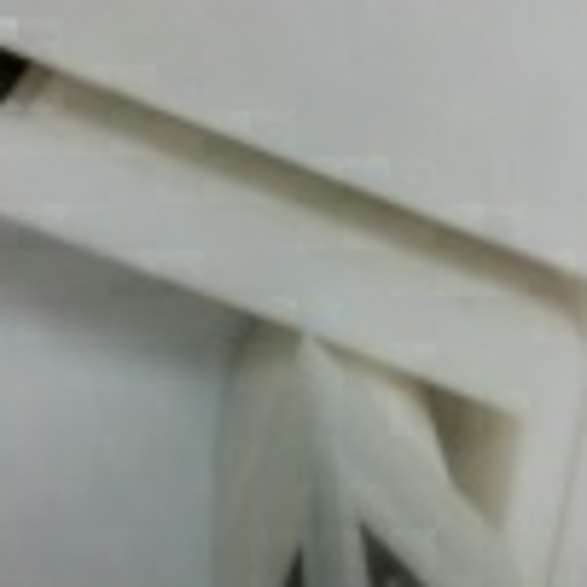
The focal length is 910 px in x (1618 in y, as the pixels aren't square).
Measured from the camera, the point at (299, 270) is one hundred six millimetres away.
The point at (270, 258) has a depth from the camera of one hundred five millimetres.
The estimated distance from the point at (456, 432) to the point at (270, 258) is thirty millimetres.
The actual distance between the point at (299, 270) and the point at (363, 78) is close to fourteen millimetres.
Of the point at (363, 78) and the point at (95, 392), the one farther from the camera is the point at (95, 392).
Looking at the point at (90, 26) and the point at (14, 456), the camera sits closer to the point at (90, 26).
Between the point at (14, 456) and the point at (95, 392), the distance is thirteen millimetres.
